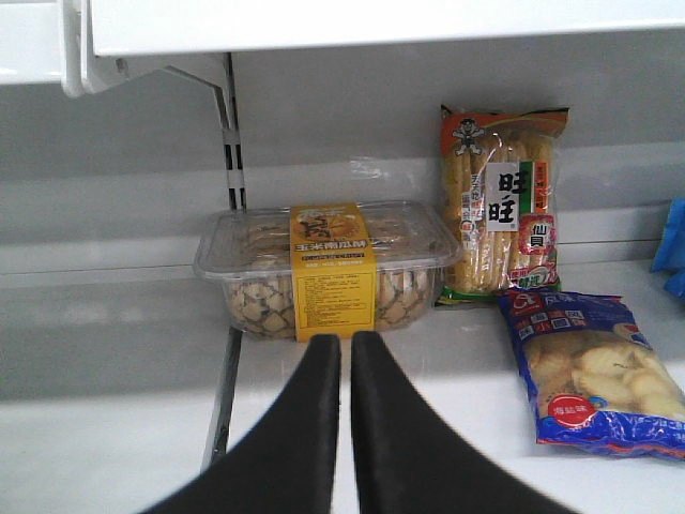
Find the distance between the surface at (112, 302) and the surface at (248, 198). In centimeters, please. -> 18.7 cm
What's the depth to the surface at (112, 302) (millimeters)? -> It's roughly 583 mm from the lens.
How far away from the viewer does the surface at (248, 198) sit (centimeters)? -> Depth: 58.6 cm.
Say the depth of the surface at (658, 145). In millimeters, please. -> Around 590 mm.
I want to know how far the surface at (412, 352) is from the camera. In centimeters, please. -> Looks like 47.7 cm.
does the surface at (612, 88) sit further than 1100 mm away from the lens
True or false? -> False
